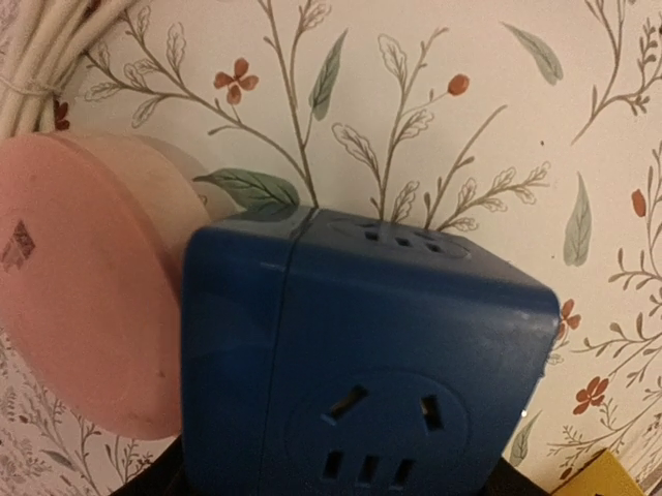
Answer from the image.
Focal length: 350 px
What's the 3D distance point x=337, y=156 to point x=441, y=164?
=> 1.2 inches
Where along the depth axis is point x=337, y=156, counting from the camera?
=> 4.0 inches
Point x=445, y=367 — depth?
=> 1.9 inches
